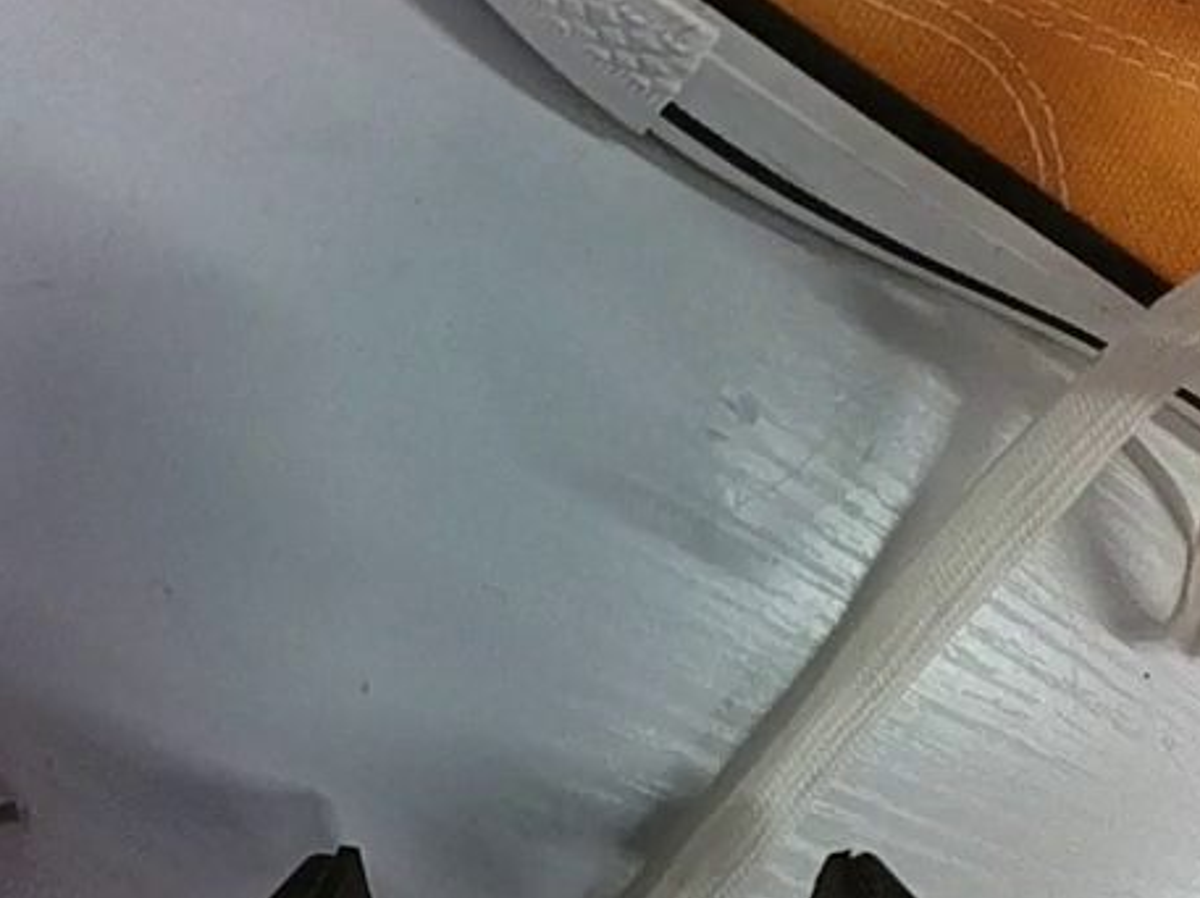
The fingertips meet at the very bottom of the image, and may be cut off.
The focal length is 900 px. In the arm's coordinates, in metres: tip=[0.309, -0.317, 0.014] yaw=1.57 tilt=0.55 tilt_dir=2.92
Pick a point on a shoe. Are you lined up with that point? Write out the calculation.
Shoe: at (1093, 74)
Going straight down, the gripper lands at: (590, 849)
Gap right in the picture ≈ 0.051 m
Gap up in the picture ≈ 0.091 m
Picture right, in the arm's axes = (cos(yaw), sin(yaw)) = (cos(1.57), sin(1.57)) = (0.001, 1.000)
Picture up, in the arm's axes = (-sin(yaw), cos(yaw)) = (-1.000, 0.001)
Move = gap right × picture right + gap up × picture up = 0.051 × (0.001, 1.000) + 0.091 × (-1.000, 0.001) = (-0.091, 0.051) m
Target = tip + move = (0.309, -0.317) + (-0.091, 0.051) = (0.218, -0.266) m
Distance to move = √((-0.091)² + 0.051²) = 0.104 m
Lined up (within 0.02 m)? 0.104 ≥ 0.02, so no
